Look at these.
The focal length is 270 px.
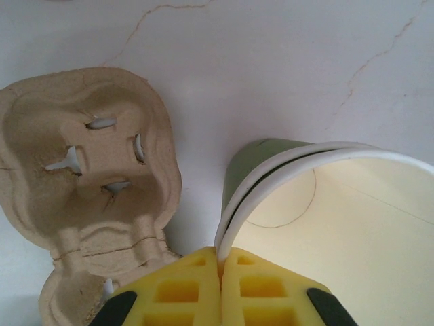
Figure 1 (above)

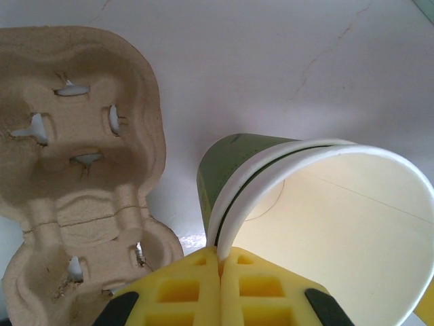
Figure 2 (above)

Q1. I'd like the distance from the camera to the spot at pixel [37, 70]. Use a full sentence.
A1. The distance from the camera to the spot at pixel [37, 70] is 145 mm.

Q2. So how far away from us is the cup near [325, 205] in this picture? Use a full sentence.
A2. The z-distance from the camera to the cup near [325, 205] is 144 mm.

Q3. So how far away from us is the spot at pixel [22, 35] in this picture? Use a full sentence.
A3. The camera is separated from the spot at pixel [22, 35] by 130 mm.

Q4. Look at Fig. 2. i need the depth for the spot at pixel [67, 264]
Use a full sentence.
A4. Measured from the camera, the spot at pixel [67, 264] is 194 mm away.

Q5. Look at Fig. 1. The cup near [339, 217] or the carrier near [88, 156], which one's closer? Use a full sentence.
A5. Between the cup near [339, 217] and the carrier near [88, 156], the nearer to the camera turns out to be the cup.

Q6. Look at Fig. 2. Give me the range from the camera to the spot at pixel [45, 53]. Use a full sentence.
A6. The spot at pixel [45, 53] is at a depth of 136 mm.

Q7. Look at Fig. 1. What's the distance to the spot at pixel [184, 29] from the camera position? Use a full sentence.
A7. From the lens, the spot at pixel [184, 29] is about 186 mm away.

